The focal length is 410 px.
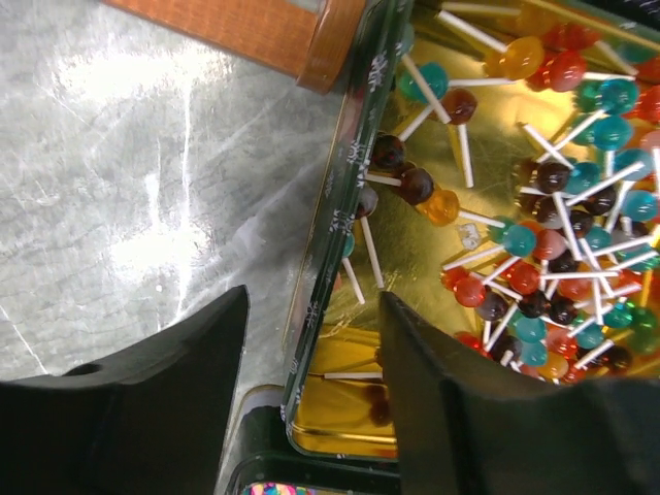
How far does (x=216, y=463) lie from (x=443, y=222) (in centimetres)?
12.1

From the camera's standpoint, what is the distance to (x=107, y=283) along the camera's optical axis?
0.578 feet

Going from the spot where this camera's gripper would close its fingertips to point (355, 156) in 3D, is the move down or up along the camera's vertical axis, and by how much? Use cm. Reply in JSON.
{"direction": "up", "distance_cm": 4.6}

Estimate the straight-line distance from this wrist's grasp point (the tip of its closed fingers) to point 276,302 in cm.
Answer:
4.6

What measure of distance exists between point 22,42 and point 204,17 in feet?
0.233

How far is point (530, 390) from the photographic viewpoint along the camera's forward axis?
6.3 centimetres

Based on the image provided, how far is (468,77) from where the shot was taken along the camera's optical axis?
0.160 meters

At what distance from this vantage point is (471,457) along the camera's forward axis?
6.0cm

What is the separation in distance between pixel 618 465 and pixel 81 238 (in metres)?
0.187

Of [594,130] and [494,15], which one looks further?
[594,130]

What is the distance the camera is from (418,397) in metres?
0.087

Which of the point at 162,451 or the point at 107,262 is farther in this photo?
the point at 107,262

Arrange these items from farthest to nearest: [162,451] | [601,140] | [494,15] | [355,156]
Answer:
[601,140]
[494,15]
[355,156]
[162,451]

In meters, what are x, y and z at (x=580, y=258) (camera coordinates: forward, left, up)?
(0.167, -0.105, -0.003)

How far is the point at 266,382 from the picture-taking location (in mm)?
208

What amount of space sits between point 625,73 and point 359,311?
15.0 centimetres

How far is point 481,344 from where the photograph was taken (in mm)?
204

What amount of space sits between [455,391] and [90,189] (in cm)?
15.8

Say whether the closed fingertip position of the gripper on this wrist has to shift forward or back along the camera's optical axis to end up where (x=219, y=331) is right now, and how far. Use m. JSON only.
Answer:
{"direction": "back", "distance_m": 0.036}

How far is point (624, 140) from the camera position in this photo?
164 millimetres

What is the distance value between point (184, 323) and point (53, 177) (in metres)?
0.100

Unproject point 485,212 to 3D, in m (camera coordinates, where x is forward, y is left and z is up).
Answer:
(0.182, -0.071, 0.017)

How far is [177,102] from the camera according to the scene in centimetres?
15.3

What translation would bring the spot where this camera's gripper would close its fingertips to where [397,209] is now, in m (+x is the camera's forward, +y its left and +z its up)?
(0.027, -0.036, 0.035)

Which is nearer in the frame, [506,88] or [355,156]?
[355,156]

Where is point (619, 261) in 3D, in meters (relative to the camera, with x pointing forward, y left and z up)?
(0.184, -0.134, -0.005)

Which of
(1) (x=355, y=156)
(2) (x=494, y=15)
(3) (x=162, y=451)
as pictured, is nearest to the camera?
(3) (x=162, y=451)
